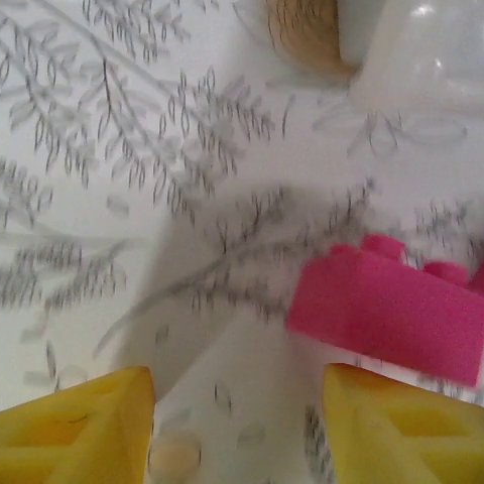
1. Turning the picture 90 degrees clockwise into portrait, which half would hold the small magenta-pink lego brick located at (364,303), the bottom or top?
bottom
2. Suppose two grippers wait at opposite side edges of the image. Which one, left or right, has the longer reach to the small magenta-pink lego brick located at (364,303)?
left
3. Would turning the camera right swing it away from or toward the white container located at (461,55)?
toward
